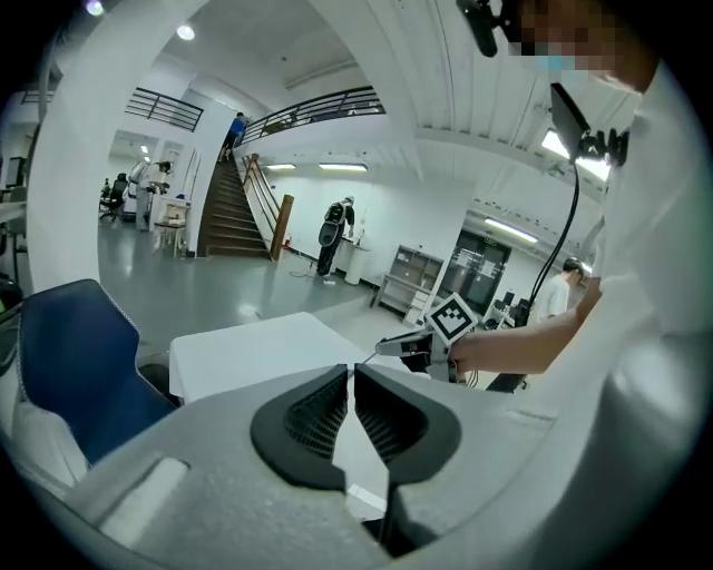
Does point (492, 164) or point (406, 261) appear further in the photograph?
point (406, 261)

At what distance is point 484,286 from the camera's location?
456.0 centimetres

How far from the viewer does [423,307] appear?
112.97 inches

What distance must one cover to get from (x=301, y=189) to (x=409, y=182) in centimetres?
294.0

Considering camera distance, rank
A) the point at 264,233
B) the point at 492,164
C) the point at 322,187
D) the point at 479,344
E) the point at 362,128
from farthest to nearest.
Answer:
the point at 322,187 > the point at 264,233 > the point at 362,128 > the point at 492,164 > the point at 479,344

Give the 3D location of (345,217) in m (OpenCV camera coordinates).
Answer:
(-0.171, -1.201, 2.933)

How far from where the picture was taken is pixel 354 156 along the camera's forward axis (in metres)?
3.143

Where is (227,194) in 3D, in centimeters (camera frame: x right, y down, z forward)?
(-288.5, -202.7, 300.4)

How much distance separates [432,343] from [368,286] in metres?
3.310

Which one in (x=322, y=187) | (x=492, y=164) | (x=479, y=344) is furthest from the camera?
(x=322, y=187)

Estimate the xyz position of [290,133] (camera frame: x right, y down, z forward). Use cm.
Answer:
(-135.4, -314.1, 267.0)

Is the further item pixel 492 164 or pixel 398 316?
pixel 398 316

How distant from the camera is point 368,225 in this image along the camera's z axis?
3.501 meters

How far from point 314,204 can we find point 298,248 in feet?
4.177

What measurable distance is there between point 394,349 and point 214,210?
12.627ft

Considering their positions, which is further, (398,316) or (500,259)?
(500,259)

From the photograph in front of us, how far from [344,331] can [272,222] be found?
9.401ft

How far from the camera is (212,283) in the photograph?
1.583 metres

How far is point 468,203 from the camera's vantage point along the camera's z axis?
2.631 m

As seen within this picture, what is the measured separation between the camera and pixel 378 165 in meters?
3.283

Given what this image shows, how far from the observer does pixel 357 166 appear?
9.386ft

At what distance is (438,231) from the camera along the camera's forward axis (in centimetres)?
292.2

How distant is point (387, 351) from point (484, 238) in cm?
589.9
